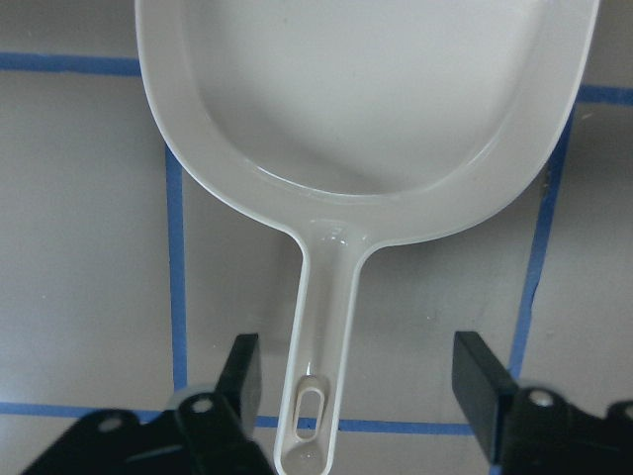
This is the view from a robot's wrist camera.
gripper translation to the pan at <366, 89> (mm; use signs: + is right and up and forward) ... [10, 99, 138]
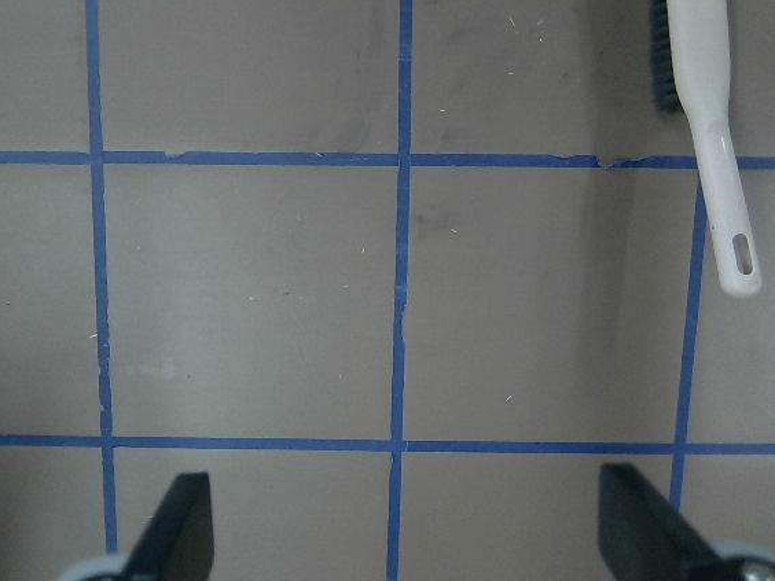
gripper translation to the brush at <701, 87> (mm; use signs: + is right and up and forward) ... [227, 143, 299]
